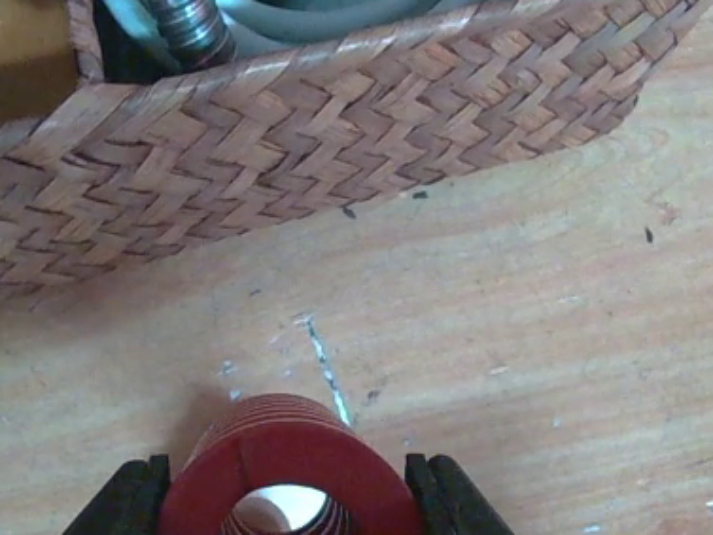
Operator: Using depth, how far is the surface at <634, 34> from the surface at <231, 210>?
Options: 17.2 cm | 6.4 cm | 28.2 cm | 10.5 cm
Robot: 10.5 cm
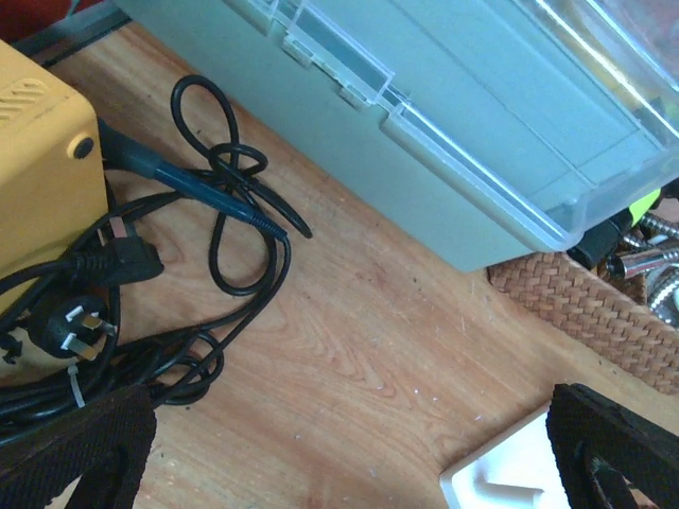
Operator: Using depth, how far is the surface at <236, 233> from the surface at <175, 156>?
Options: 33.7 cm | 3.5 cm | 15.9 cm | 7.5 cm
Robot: 7.5 cm
